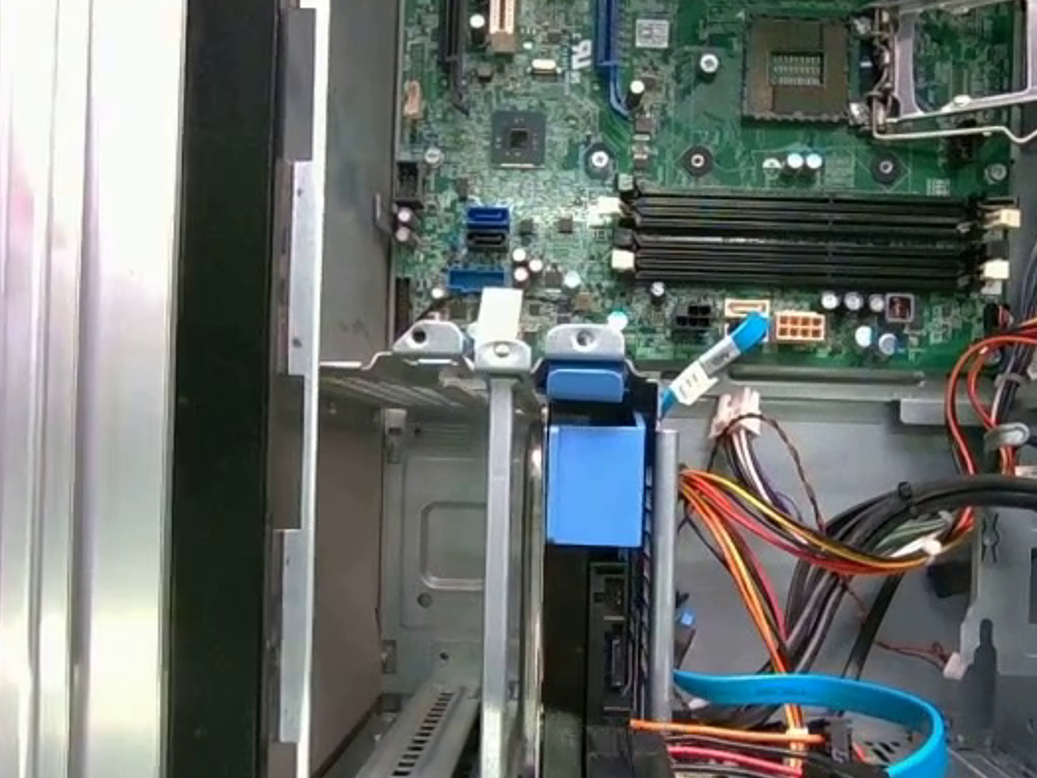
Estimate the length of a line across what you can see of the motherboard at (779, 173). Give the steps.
Actual size ~ 24.4 cm
Opposite edges: (396, 173), (1010, 173)
Size in pixels = 1010 - 396 = 614 px
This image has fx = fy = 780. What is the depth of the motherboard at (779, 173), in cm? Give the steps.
Depth = focal length * actual size / size in pixels = 780 * 24.4 / 614 = 31.0 cm
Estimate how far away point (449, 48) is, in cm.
30.7
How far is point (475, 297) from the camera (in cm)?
31.0
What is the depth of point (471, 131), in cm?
31.3
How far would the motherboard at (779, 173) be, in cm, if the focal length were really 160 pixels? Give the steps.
Depth = focal length * actual size / size in pixels = 160 * 24.4 / 614 = 6.4 cm
